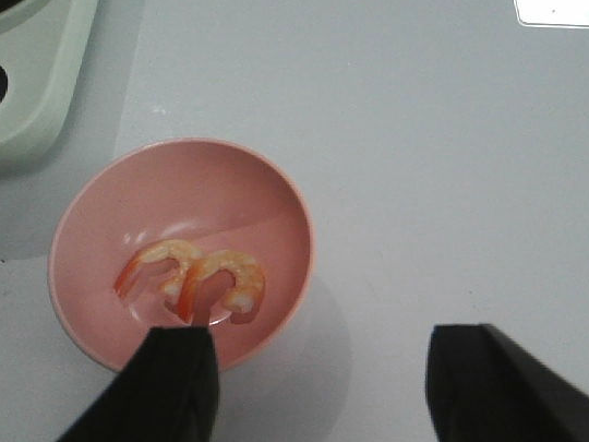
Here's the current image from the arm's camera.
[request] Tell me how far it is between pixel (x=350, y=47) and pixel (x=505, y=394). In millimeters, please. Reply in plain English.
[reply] The Euclidean distance from pixel (x=350, y=47) to pixel (x=505, y=394) measures 368 mm.
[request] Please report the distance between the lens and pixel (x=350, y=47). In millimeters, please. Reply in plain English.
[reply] Along the camera's viewing axis, pixel (x=350, y=47) is 418 mm out.
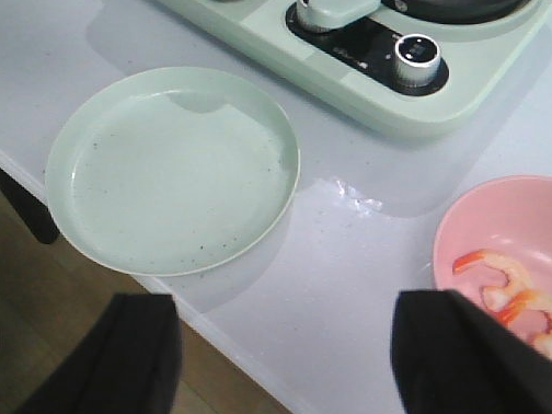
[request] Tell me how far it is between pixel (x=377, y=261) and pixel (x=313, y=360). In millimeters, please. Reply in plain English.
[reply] The Euclidean distance from pixel (x=377, y=261) to pixel (x=313, y=360) measures 82 mm.
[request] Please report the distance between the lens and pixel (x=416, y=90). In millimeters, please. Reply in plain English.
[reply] Along the camera's viewing axis, pixel (x=416, y=90) is 374 mm out.
